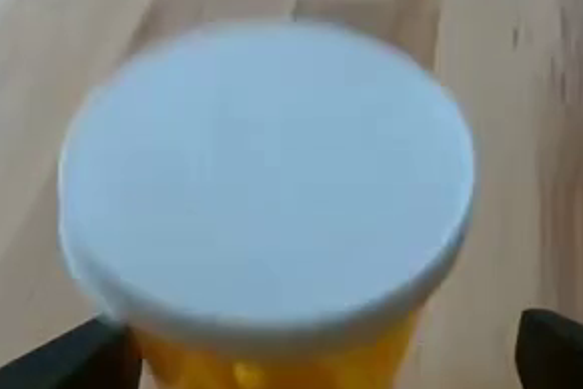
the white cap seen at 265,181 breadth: 4 centimeters
